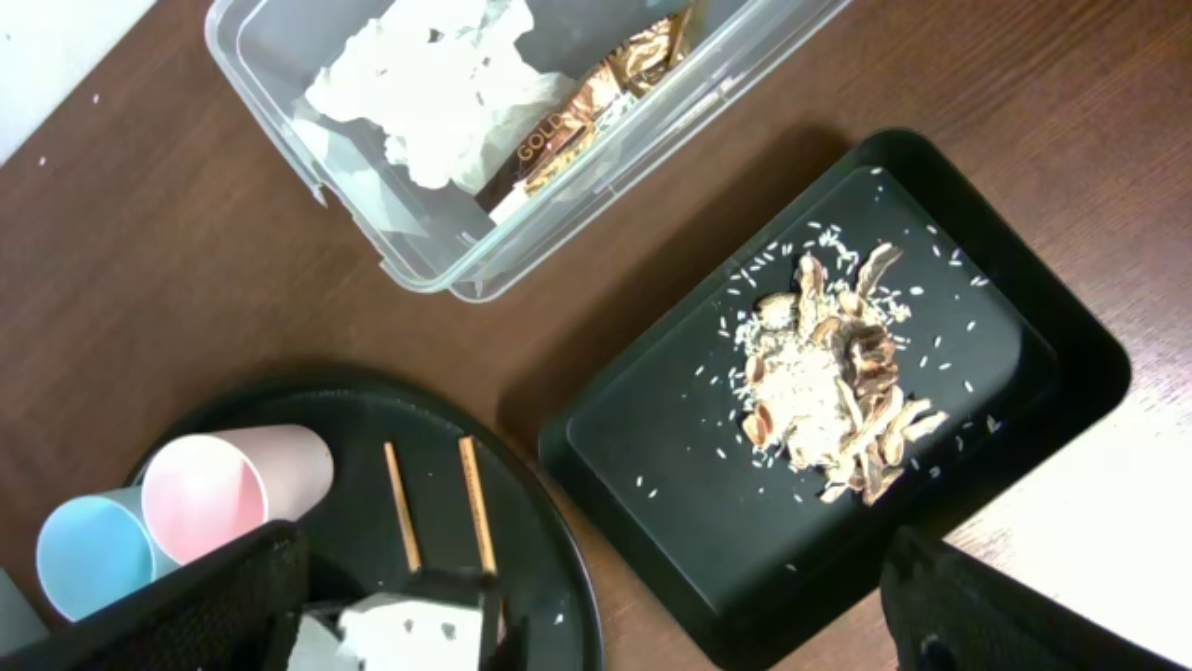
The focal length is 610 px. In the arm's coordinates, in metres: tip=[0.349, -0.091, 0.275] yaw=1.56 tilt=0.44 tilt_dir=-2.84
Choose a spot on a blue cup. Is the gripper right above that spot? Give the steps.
Blue cup: at (101, 560)
Spot straight below the gripper: (659, 384)
Offset right in the image ~ -0.311 m
Offset up in the image ~ -0.097 m
Image right, in the arm's axes = (cos(yaw), sin(yaw)) = (cos(1.56), sin(1.56)) = (0.011, 1.000)
Image up, in the arm's axes = (-sin(yaw), cos(yaw)) = (-1.000, 0.011)
Move = offset right * image right + offset up * image up = -0.311 * (0.011, 1.000) + (-0.097) * (-1.000, 0.011) = (0.094, -0.312) m
Goal = tip + move = (0.349, -0.091) + (0.094, -0.312) = (0.443, -0.403) m
Distance to move = sqrt(0.094**2 + (-0.312)**2) = 0.326 m
Lined up (within 0.02 m)? 0.326 >= 0.02, so no
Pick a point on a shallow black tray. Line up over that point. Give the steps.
Shallow black tray: at (755, 560)
Spot straight below the gripper: (659, 384)
Offset right in the image ~ 0.059 m
Offset up in the image ~ -0.106 m
Image right, in the arm's axes = (cos(yaw), sin(yaw)) = (cos(1.56), sin(1.56)) = (0.011, 1.000)
Image up, in the arm's axes = (-sin(yaw), cos(yaw)) = (-1.000, 0.011)
Move = offset right * image right + offset up * image up = 0.059 * (0.011, 1.000) + (-0.106) * (-1.000, 0.011) = (0.107, 0.058) m
Goal = tip + move = (0.349, -0.091) + (0.107, 0.058) = (0.456, -0.033) m
Distance to move = sqrt(0.107**2 + 0.058**2) = 0.122 m
Lined up before the move (within 0.02 m)? 0.122 >= 0.02, so no
